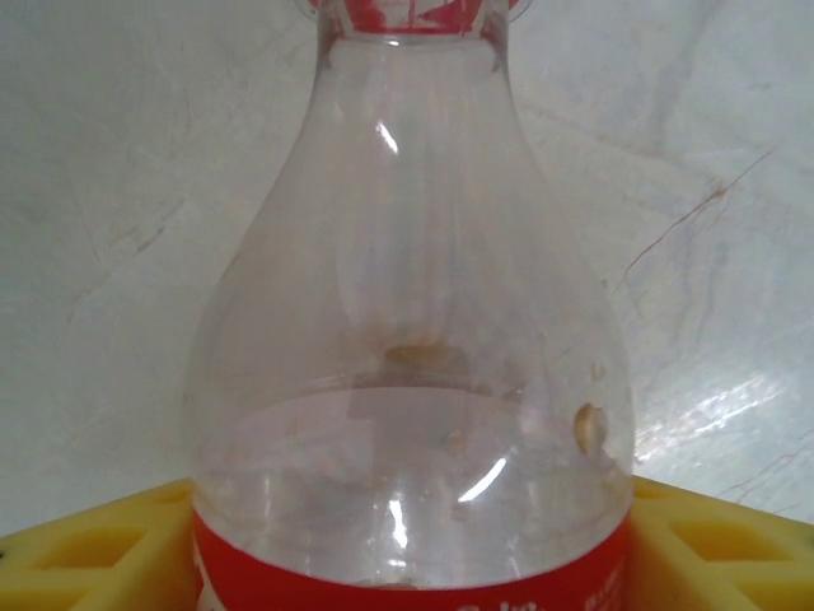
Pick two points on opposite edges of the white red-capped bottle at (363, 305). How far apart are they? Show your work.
Real span ≈ 9.0 cm
Edges: (209, 305), (608, 305)
Span in the image = 608 - 209 = 399 px
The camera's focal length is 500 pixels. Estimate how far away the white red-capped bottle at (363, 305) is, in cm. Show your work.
Distance = focal length · real span / span in the image = 500 · 9.0 / 399 = 11.3 cm
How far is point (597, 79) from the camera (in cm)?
10.6
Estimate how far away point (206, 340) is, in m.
0.114
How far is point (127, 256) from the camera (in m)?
0.112
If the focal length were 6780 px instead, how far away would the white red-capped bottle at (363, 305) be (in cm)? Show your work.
Distance = focal length · real span / span in the image = 6780 · 9.0 / 399 = 152.9 cm
